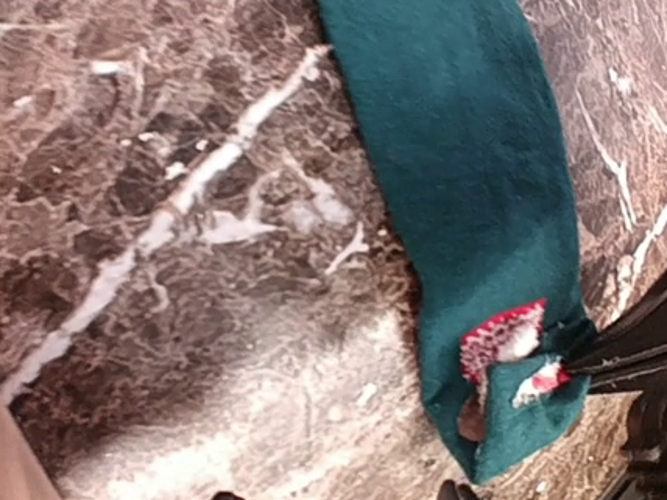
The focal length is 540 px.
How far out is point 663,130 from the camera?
0.233 meters

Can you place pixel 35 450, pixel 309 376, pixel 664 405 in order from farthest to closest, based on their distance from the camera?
pixel 309 376, pixel 35 450, pixel 664 405

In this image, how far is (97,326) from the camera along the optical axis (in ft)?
0.426

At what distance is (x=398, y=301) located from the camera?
0.168 m

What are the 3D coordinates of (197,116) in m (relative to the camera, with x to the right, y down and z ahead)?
(-0.037, -0.036, 0.138)

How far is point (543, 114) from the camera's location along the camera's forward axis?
17.8 cm

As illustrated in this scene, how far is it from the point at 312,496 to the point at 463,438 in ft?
0.169

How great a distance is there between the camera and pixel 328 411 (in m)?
0.159

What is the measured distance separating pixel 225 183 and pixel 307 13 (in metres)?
0.058

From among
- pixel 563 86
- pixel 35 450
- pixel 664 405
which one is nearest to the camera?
pixel 664 405

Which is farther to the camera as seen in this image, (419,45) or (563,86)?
(563,86)

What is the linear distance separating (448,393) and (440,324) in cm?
2.4

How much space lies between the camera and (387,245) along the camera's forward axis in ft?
0.542

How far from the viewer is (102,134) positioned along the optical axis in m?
0.128

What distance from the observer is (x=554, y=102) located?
18.0 cm

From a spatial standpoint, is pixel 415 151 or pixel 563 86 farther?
pixel 563 86

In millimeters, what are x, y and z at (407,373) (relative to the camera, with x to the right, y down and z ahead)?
(24, 40, 171)

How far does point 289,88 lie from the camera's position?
149 millimetres

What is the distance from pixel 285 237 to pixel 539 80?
108mm

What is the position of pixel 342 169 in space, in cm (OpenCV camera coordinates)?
(0.3, -2.4, 15.7)

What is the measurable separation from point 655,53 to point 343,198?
200mm

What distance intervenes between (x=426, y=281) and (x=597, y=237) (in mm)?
96

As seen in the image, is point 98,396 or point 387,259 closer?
point 98,396
